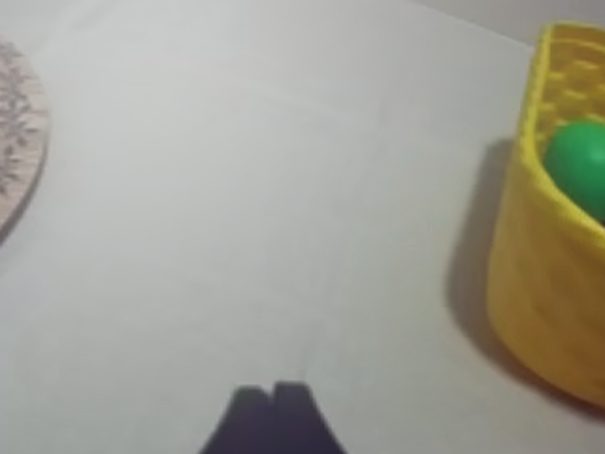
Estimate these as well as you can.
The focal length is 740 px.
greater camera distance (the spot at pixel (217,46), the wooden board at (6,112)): the spot at pixel (217,46)
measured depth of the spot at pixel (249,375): 0.313 metres
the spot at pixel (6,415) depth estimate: 0.270 metres
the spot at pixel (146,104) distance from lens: 0.430 metres
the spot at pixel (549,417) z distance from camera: 0.331 metres
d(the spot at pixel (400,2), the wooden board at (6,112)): 0.355 metres
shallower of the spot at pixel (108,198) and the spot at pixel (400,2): the spot at pixel (108,198)
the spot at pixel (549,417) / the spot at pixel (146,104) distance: 0.287 metres
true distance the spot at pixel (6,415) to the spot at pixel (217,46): 0.303 metres
